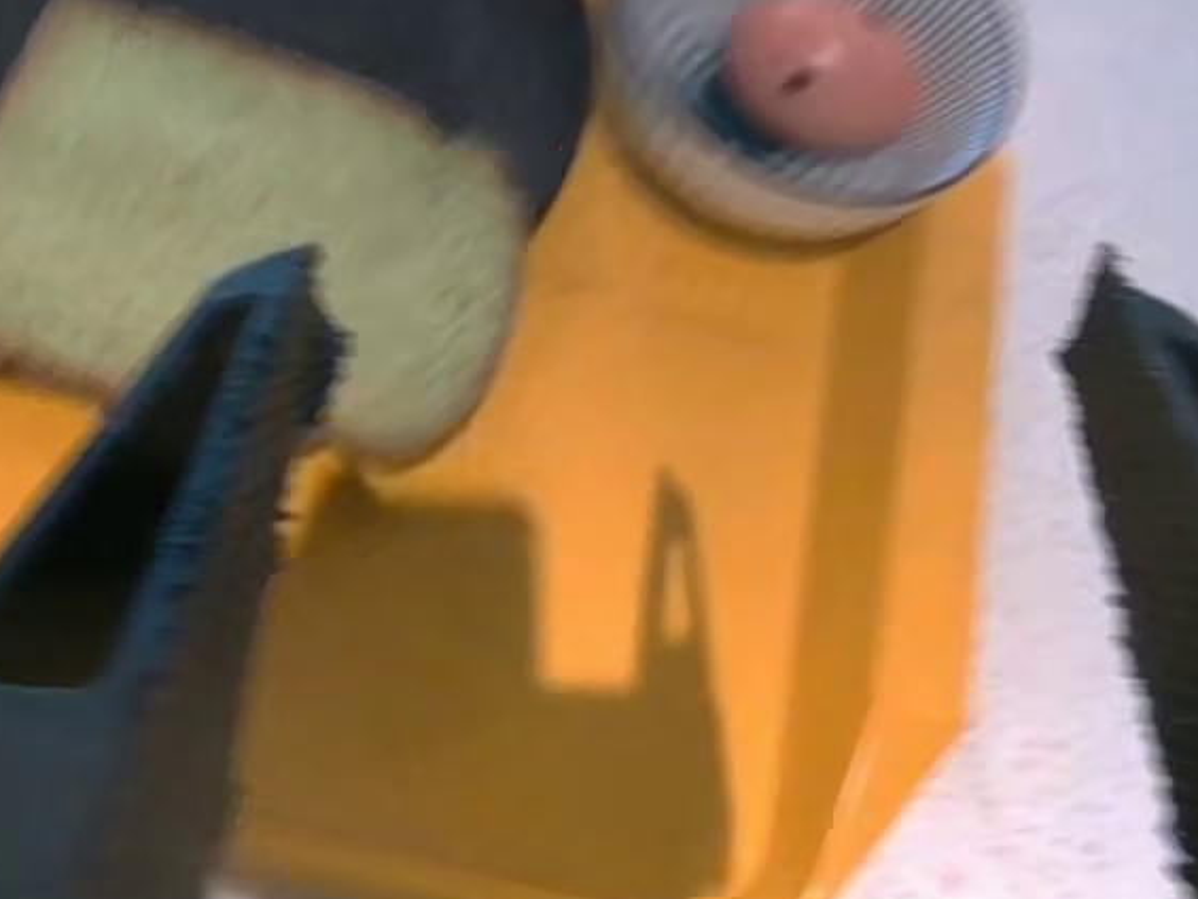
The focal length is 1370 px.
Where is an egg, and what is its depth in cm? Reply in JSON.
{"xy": [821, 77], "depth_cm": 37.4}
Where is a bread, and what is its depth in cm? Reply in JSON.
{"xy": [181, 151], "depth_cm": 32.9}
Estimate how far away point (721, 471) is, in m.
0.371
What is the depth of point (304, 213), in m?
0.330
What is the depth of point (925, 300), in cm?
37.5
